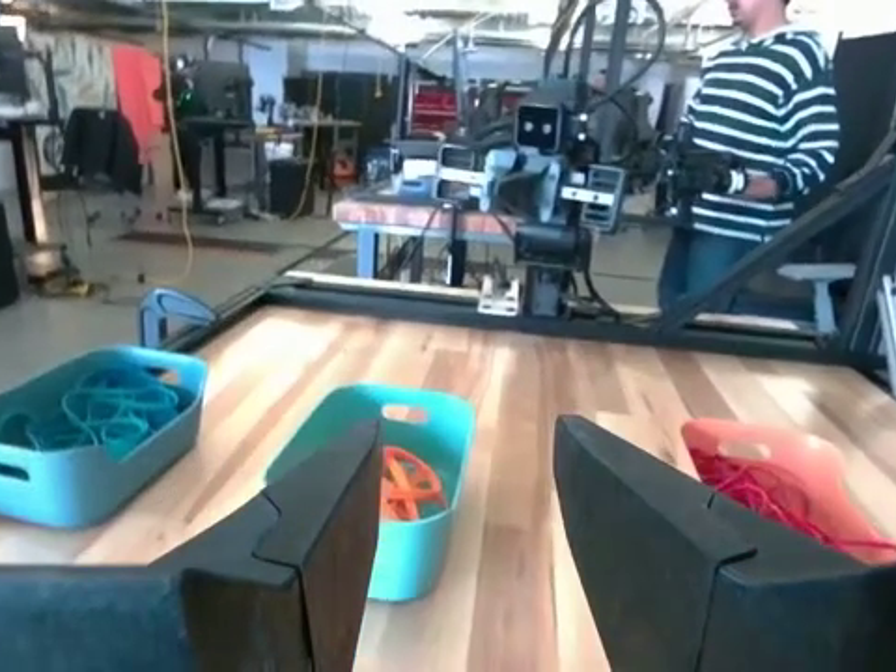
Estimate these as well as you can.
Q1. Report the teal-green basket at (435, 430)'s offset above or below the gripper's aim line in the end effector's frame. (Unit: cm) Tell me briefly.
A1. You'd move 15.1 cm down.

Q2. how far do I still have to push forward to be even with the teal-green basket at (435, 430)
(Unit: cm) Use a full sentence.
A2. Only counting the approach direction, the teal-green basket at (435, 430) is forward of the fingertip plane by 28.7 cm.

